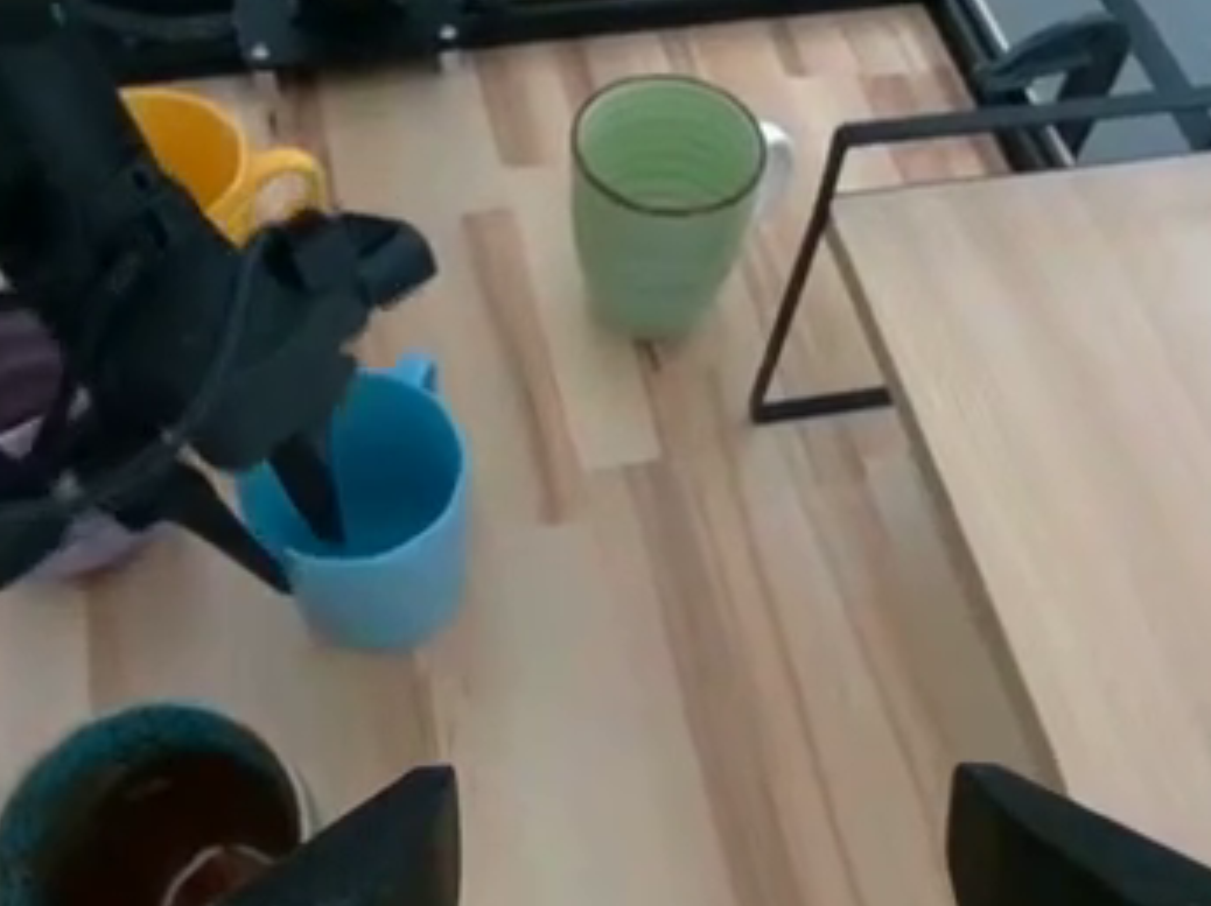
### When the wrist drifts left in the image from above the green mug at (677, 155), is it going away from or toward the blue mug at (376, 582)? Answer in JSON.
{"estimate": "toward"}

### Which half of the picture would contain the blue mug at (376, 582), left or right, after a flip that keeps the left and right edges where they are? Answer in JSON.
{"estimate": "left"}

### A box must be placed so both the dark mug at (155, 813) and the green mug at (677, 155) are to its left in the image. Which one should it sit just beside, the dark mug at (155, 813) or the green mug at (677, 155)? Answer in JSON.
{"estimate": "the green mug"}

